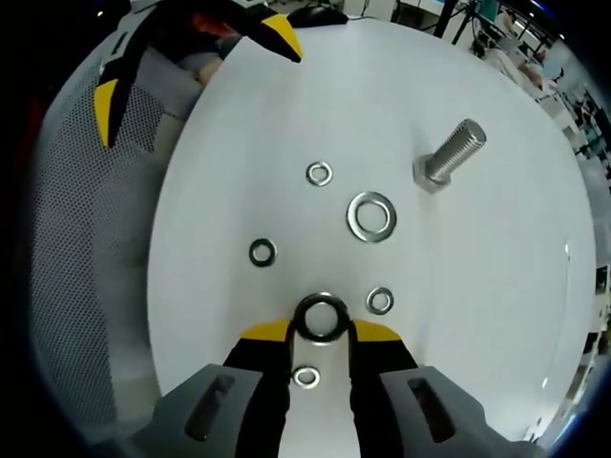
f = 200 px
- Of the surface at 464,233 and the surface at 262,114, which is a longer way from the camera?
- The surface at 262,114.
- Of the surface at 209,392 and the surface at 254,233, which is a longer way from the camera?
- The surface at 254,233.
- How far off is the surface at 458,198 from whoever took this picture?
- Approx. 0.139 meters.
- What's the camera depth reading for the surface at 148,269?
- Approx. 0.133 meters.
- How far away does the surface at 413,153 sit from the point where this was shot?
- Approx. 0.147 meters.
